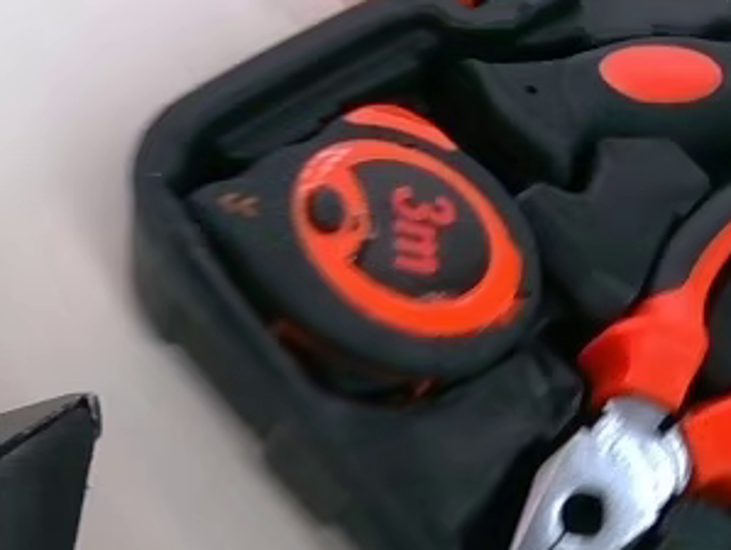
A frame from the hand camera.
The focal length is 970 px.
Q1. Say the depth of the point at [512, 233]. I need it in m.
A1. I'd say 0.20 m.

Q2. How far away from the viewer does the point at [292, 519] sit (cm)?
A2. Close to 17 cm.

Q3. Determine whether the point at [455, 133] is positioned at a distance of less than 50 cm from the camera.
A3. Yep

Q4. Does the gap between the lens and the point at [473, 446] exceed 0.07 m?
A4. Yep

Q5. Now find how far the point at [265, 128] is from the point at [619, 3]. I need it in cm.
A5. Looks like 11 cm.

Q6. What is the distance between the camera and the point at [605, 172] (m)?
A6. Approximately 0.22 m.

